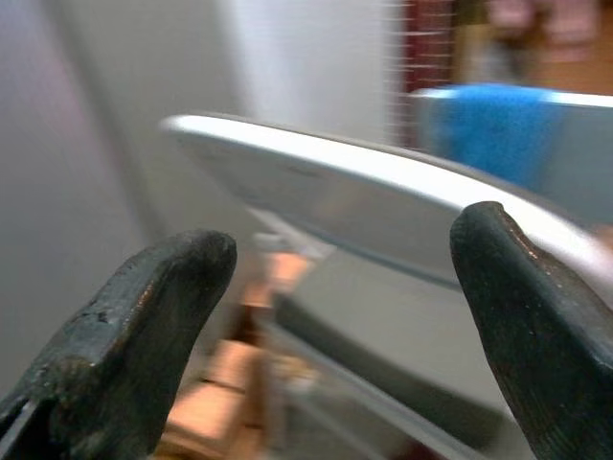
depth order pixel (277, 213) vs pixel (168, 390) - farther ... pixel (277, 213)
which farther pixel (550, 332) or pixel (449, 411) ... pixel (449, 411)
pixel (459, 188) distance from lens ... 19.5 centimetres
